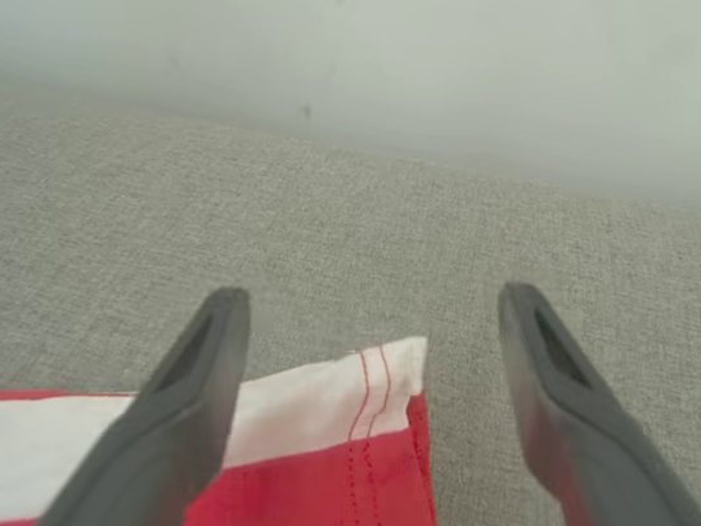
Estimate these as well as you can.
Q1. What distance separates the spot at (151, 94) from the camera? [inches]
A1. 17.8

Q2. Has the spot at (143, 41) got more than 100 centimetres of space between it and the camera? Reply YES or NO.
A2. NO

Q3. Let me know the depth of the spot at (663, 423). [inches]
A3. 6.8

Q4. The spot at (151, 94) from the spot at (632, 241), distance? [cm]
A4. 34.7

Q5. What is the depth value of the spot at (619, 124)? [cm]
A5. 36.7

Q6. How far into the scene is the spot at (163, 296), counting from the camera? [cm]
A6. 21.0

